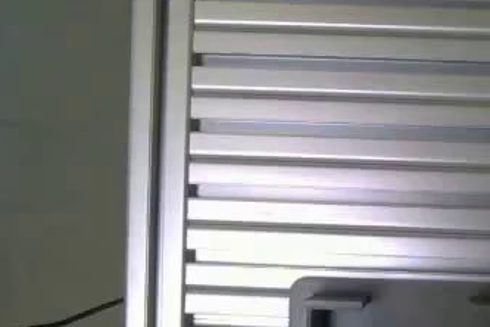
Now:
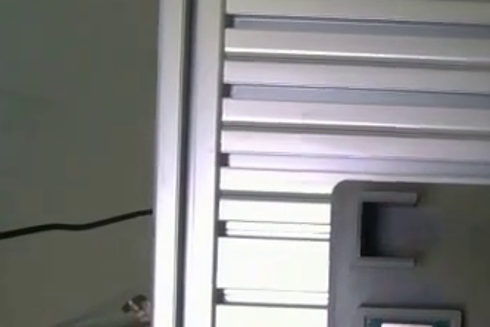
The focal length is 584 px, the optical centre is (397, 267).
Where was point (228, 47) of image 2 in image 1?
[194, 150]
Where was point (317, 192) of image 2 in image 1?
[277, 286]
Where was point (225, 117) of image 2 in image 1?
[191, 215]
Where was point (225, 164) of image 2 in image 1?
[192, 259]
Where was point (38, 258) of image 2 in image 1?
[45, 284]
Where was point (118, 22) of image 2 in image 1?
[122, 55]
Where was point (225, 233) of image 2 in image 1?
[192, 324]
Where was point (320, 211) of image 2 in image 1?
[280, 305]
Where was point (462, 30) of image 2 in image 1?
[415, 132]
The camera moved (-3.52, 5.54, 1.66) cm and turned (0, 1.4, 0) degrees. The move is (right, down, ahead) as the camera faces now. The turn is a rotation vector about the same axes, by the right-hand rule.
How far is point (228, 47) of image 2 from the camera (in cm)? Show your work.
Match in image 1: (194, 150)
Lens distortion: small
With the camera's turn undone = (194, 150) rotated by (0, -1.4, 0) degrees = (178, 149)
Disparity in y = 149 - 47 = 102 px
Pixels from centre = 149 - 267 = -118 px
Depth = (focal length * move down - pixels from centre * move ahead) / disparity = (584 * 5.54 - (-118) * 1.66) / 102 = (3235.36 - (-195.88)) / 102 = 3431.24 / 102 = 33.6 cm
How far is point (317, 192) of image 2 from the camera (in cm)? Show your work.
Match in image 1: (277, 286)
Lens distortion: small
With the camera's turn undone = (277, 286) rotated by (0, -1.4, 0) degrees = (262, 286)
Disparity in y = 286 - 192 = 94 px
Pixels from centre = 286 - 267 = 19 px
Depth = (focal length * move down - pixels from centre * move ahead) / disparity = (584 * 5.54 - 19 * 1.66) / 94 = (3235.36 - 31.54) / 94 = 3203.82 / 94 = 34.1 cm
